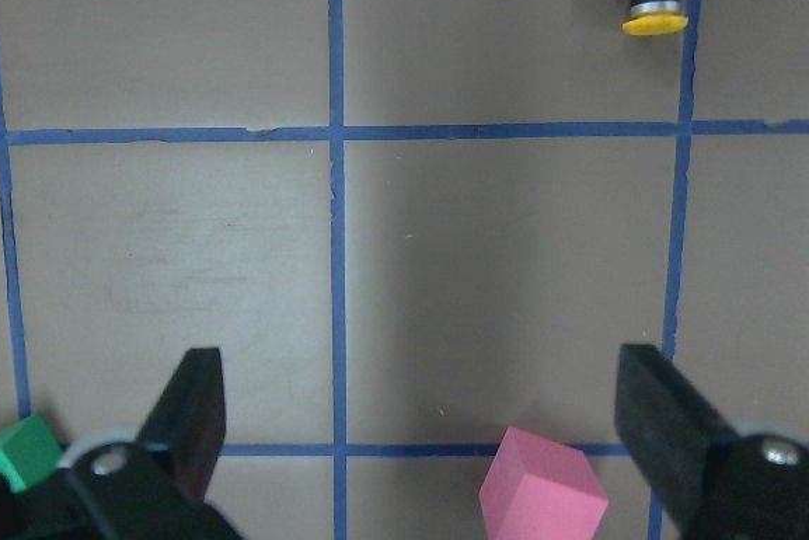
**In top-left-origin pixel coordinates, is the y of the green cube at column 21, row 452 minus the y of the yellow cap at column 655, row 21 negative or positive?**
Positive.

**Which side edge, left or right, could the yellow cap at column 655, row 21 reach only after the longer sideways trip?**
Left.

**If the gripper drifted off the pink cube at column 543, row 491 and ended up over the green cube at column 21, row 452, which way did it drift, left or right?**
Left.

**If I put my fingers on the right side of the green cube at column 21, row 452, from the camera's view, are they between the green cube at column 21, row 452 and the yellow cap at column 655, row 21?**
Yes.

